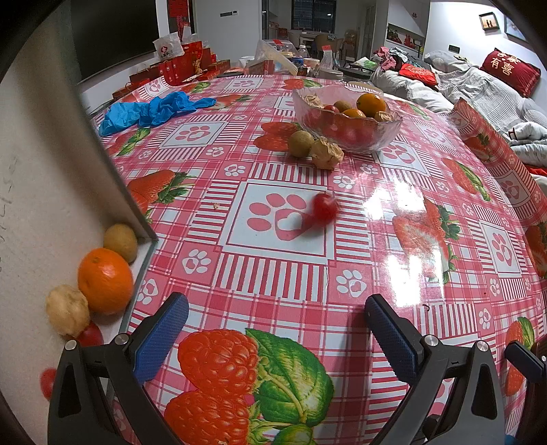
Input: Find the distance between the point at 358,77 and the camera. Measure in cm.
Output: 49.5 cm.
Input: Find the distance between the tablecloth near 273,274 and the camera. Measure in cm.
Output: 12.4 cm.
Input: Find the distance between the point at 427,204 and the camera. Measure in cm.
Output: 16.2 cm.
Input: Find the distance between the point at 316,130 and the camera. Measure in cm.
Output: 19.3 cm.
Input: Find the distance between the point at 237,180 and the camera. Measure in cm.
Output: 17.4 cm.
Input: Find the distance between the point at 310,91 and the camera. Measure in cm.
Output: 21.5 cm.
